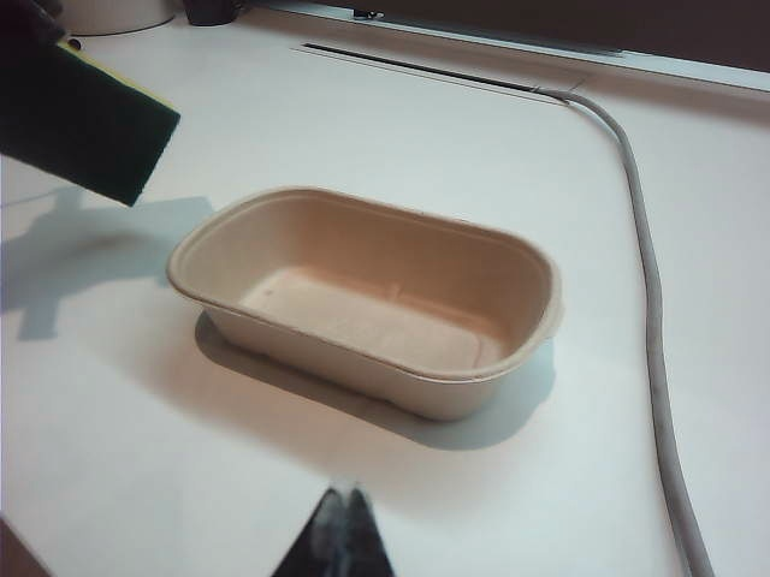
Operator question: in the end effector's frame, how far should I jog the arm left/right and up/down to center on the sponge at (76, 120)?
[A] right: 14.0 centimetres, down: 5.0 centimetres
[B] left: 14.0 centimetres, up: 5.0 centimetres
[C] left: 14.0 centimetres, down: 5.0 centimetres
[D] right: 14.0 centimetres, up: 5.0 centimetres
B
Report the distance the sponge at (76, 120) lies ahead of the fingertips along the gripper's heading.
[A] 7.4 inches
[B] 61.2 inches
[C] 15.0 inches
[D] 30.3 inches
A
